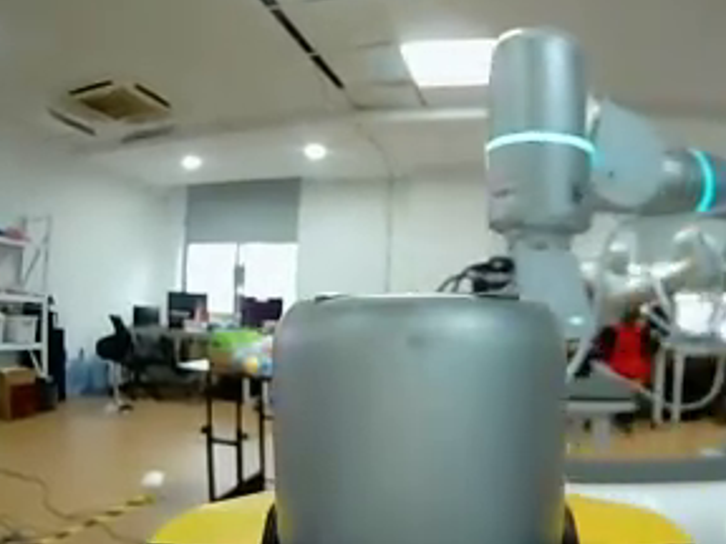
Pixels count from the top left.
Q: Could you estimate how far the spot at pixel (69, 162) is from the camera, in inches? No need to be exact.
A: approximately 185 inches
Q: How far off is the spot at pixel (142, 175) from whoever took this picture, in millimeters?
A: approximately 5394 millimeters
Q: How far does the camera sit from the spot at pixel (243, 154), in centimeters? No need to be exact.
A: approximately 496 centimeters
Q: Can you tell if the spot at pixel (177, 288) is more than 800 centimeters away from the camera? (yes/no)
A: no
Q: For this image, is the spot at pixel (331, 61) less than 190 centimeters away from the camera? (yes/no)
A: no
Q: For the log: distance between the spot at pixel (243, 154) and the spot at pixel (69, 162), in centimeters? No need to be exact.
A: approximately 182 centimeters
